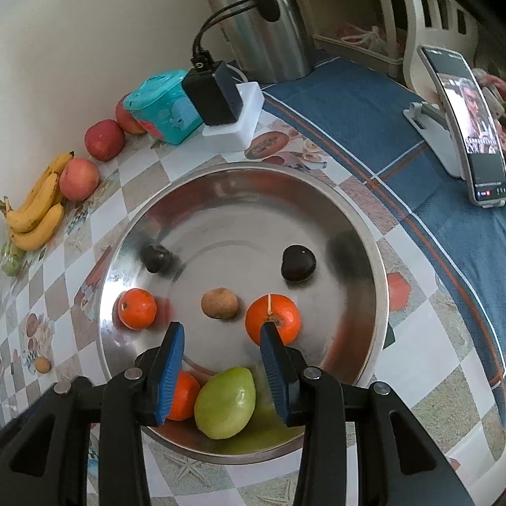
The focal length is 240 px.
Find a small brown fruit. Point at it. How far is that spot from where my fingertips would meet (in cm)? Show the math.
Where the fingertips would meet: pixel (221, 333), depth ≈ 12.9 cm
Small brown fruit: pixel (219, 303), depth ≈ 17.1 cm
Forward = object depth − fingertip depth = 17.1 − 12.9 = 4.2 cm
Right of the fingertips ≈ -0.1 cm
Down from the fingertips ≈ -1.1 cm
Total distance = √(forward² + right² + down²) = √(4.2² + (-0.1)² + (-1.1)²) = 4.3 cm
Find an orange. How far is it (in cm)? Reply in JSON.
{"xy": [183, 395], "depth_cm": 14.9}
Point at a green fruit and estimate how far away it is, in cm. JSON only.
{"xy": [225, 403], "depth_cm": 13.3}
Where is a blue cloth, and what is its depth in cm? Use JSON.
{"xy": [357, 112], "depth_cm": 20.4}
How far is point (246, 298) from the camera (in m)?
0.19
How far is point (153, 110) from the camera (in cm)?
23.6
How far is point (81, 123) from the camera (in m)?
0.35
